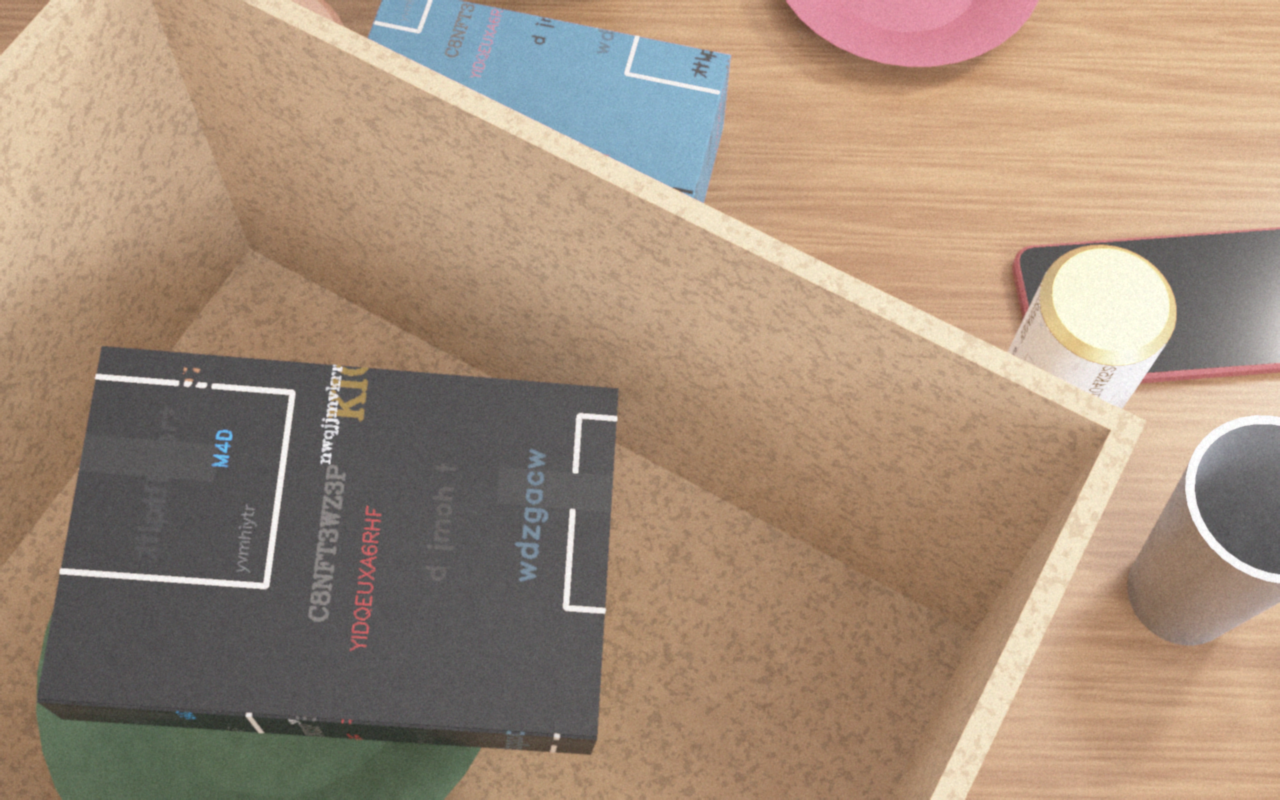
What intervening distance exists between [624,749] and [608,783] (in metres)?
0.016

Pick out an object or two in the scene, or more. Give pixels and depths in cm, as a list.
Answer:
- book [336,554]: 56.1 cm

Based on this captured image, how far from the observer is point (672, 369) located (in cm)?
64.8

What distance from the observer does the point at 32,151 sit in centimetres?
59.6

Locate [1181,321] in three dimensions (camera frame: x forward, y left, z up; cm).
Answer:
(77.1, -25.6, 3.7)

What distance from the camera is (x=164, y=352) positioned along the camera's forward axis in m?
0.581

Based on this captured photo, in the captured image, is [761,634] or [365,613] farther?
[761,634]

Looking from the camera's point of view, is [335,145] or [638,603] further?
[638,603]

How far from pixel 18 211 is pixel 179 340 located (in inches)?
6.52

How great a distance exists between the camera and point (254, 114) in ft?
2.150

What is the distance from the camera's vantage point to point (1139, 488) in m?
0.744

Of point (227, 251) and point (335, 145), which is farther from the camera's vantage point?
point (227, 251)

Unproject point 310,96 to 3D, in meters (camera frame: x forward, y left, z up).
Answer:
(0.615, 0.124, 0.114)

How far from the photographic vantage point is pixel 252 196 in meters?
0.729

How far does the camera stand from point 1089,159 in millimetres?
819

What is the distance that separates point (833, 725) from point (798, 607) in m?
0.054

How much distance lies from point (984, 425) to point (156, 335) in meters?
0.389

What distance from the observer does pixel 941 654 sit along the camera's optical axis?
0.707 metres
